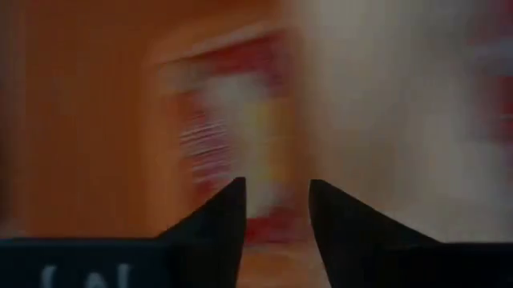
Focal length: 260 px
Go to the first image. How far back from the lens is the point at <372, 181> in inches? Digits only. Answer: 8.2
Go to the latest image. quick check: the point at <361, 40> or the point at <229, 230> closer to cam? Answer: point at <229, 230>
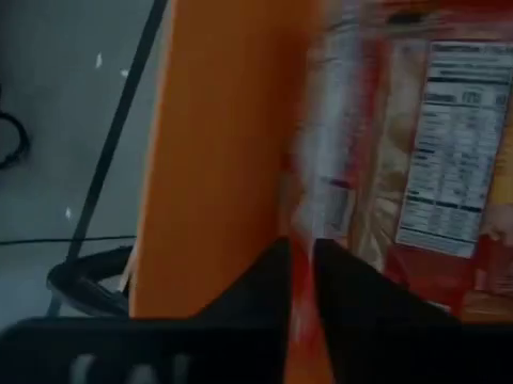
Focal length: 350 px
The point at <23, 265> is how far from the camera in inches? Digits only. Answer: 71.7
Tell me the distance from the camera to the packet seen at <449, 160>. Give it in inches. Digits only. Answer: 6.8
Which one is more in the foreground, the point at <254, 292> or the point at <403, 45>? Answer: point at <254, 292>
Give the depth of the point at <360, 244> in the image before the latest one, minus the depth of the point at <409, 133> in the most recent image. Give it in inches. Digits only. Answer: -4.7
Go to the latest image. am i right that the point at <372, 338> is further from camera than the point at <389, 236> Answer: no
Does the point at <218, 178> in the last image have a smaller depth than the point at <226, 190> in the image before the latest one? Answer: no
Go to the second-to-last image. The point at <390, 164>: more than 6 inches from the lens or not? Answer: yes
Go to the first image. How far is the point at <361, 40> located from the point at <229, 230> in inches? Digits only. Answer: 7.9
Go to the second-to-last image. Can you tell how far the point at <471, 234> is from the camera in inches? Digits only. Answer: 7.3
